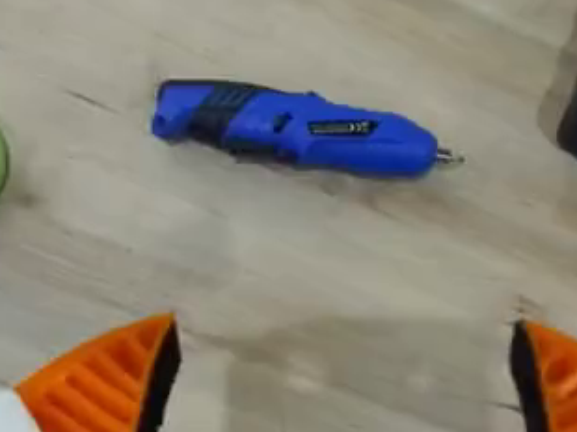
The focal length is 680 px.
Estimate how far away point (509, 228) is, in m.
0.536
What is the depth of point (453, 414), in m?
0.521
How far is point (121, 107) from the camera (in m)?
0.502
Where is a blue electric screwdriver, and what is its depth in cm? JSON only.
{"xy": [254, 120], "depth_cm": 47.3}
